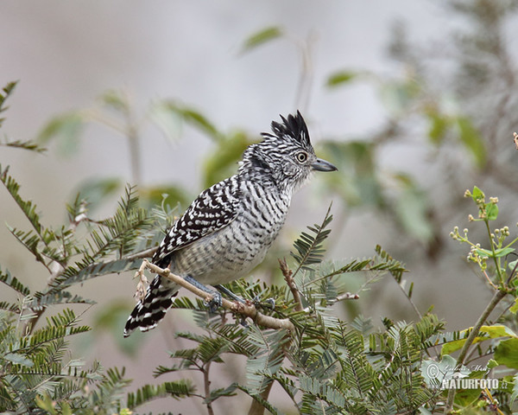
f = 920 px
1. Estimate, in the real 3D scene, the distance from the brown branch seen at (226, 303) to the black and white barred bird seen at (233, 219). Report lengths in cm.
approx. 13.0 centimeters
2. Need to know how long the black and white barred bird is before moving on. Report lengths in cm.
approx. 16.2 centimeters
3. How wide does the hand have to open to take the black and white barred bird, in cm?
approx. 5.1 centimeters
